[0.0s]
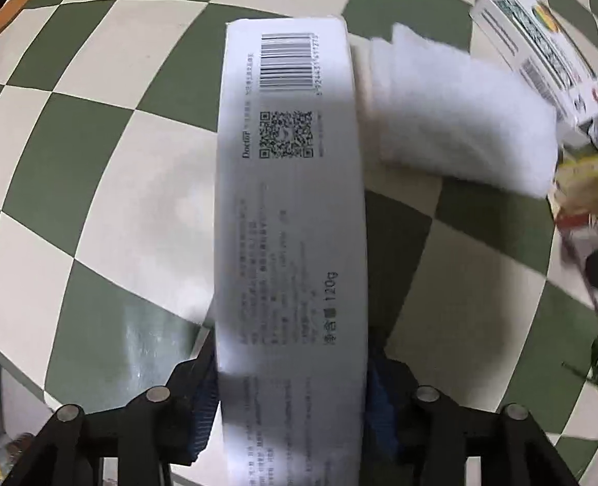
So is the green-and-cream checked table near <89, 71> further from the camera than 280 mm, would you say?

No

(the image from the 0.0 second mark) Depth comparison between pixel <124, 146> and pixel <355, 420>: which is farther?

pixel <124, 146>

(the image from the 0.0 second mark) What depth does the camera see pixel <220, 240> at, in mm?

103

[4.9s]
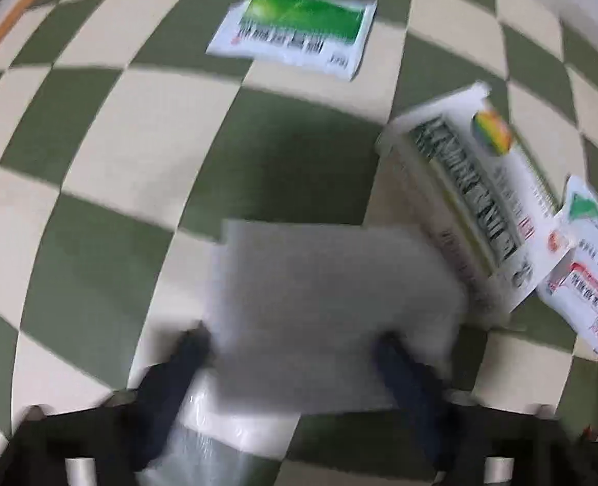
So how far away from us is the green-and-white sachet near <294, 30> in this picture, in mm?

195

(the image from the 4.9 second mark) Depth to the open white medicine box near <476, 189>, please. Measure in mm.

159

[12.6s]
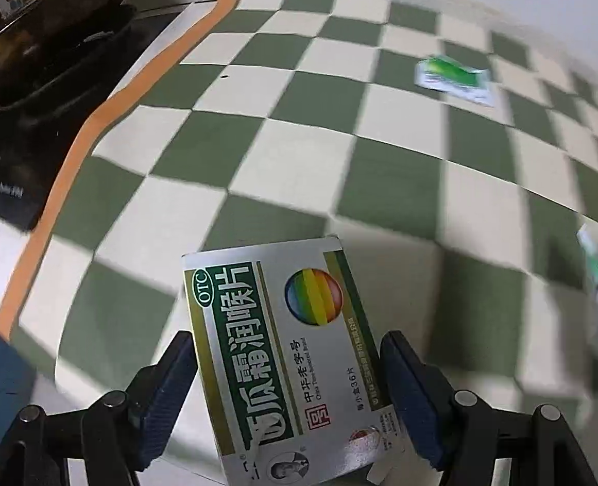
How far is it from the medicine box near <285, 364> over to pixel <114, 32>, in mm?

432

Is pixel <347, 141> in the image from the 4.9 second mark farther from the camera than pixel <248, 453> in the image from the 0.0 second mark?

Yes

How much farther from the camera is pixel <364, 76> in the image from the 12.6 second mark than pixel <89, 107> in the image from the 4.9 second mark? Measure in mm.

104

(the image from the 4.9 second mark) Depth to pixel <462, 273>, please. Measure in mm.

158

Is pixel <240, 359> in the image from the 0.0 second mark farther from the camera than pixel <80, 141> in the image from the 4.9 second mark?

No

